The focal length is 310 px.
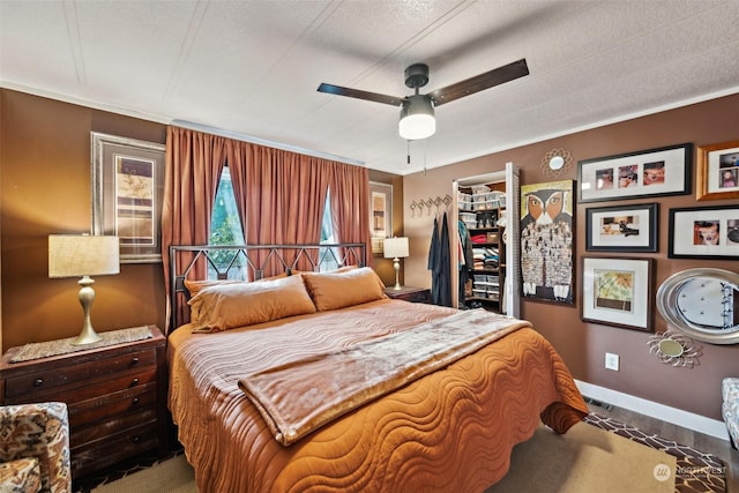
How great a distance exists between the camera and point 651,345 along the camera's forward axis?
2.51m

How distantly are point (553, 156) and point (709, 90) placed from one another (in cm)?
106

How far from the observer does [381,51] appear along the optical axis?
1.68 m

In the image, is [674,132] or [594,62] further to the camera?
[674,132]

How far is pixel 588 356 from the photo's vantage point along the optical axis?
2859mm

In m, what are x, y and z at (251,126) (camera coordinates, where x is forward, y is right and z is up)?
(2.71, -1.05, 1.06)

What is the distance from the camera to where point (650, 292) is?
8.23 feet

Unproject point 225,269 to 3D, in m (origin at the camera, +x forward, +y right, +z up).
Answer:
(2.90, -1.36, -0.22)

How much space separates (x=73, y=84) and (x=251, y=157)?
1283 millimetres

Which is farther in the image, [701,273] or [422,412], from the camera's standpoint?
[701,273]

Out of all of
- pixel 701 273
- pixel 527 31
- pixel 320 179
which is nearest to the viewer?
pixel 527 31

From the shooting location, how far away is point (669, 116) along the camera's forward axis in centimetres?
241

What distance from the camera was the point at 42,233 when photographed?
209 centimetres

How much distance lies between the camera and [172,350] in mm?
2072

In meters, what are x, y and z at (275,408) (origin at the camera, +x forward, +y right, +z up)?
(1.06, -0.33, -0.56)

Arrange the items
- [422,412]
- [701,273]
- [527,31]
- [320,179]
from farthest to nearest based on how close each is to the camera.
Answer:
[320,179]
[701,273]
[527,31]
[422,412]

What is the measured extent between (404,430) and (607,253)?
267cm

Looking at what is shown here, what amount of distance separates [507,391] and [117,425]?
2.34m

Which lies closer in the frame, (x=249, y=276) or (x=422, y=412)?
(x=422, y=412)

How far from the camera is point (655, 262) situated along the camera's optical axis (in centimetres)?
250

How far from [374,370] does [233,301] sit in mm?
1379

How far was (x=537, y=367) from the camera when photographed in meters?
1.86

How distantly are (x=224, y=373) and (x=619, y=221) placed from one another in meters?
3.21
